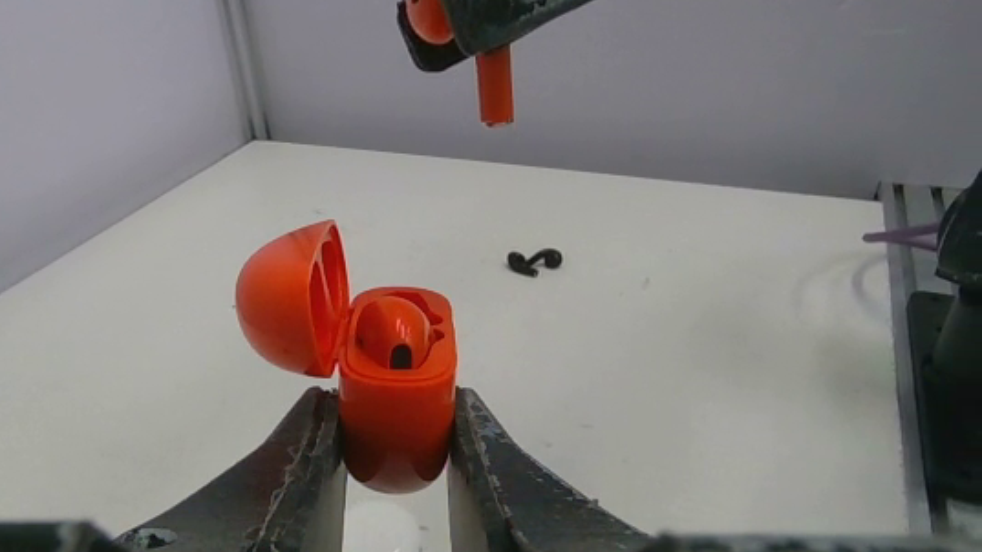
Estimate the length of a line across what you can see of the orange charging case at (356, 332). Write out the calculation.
True size: about 4.7 cm
Endpoints: (282, 236), (447, 449)
Apparent size = sqrt((447 - 282)^2 + (449 - 236)^2) = 269 px
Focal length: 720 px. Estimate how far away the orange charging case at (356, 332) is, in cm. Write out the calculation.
Distance = focal length * true size / apparent size = 720 * 4.7 / 269 = 12.6 cm
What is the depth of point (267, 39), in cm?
89.0
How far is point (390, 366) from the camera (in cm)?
12.0
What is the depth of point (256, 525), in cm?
7.9
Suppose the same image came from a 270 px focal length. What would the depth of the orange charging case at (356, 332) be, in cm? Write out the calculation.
Distance = focal length * true size / apparent size = 270 * 4.7 / 269 = 4.7 cm
